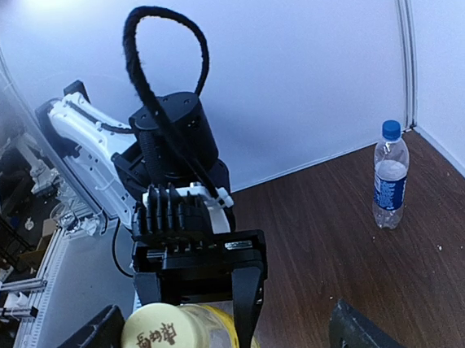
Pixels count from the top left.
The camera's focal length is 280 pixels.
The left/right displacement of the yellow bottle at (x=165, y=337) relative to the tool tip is 0.8 inches to the left.
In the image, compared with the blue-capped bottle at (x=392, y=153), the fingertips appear lower.
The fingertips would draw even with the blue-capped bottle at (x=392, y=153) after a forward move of 11.8 inches.
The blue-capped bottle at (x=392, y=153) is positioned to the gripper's right.
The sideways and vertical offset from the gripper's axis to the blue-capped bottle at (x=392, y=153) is 10.4 inches to the right and 1.3 inches down.
